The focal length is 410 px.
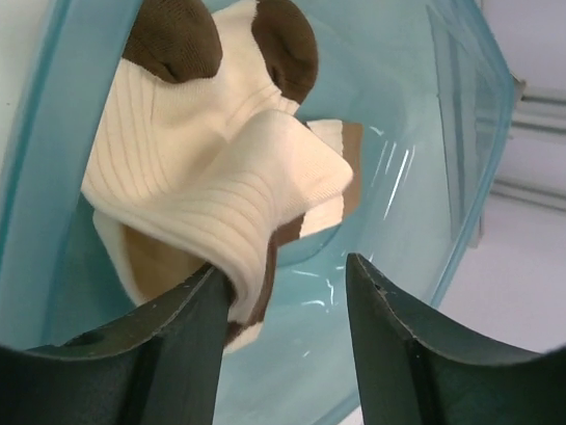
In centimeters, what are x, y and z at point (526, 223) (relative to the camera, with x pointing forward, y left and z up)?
(67.0, -41.2, -1.9)

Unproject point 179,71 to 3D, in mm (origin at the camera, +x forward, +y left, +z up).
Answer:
(159, 40, 55)

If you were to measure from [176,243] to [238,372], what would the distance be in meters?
0.184

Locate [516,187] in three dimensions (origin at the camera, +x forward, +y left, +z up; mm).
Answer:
(687, -406, 43)

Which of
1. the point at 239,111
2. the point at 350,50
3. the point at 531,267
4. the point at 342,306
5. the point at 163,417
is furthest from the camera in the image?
the point at 531,267

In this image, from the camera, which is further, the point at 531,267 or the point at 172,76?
the point at 531,267

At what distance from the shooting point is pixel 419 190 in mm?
429

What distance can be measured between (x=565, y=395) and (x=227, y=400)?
283 millimetres

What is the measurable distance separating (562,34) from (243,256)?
401 millimetres

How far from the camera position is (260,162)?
0.156 metres

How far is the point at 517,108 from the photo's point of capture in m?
0.412

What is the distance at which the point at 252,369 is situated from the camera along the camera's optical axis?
29.9cm

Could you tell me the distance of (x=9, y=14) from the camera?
0.423 feet

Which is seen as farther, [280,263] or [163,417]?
[280,263]

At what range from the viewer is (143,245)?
0.154 meters

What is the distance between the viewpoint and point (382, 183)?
37.2cm

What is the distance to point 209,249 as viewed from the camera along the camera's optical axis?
0.427 feet

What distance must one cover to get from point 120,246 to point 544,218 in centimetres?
71.4

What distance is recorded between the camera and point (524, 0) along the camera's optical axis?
1.192 feet

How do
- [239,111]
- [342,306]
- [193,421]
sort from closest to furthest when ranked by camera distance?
[193,421], [239,111], [342,306]

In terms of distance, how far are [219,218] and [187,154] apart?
0.045 meters

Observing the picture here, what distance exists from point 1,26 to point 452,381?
0.511 ft

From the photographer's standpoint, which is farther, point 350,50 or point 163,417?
point 350,50
